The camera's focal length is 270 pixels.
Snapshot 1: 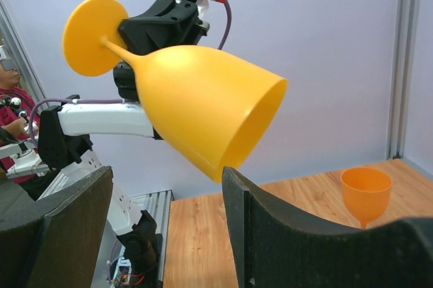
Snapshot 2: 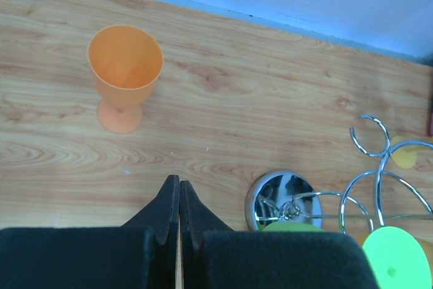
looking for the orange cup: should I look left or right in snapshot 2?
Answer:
left
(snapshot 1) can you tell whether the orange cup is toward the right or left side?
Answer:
right
